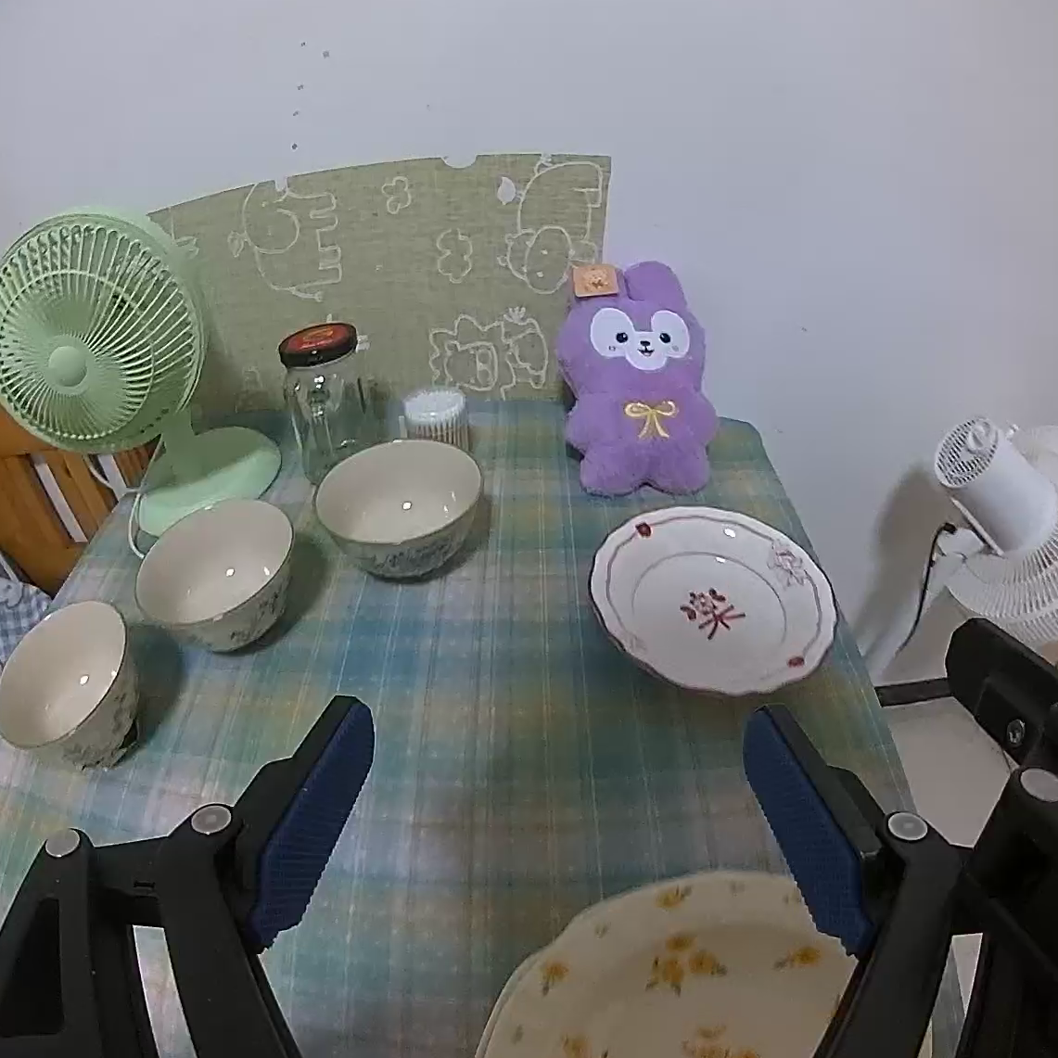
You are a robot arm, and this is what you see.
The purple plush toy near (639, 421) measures five inches across.
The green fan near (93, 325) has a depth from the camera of eleven inches.
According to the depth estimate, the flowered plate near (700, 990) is eight inches from the camera.
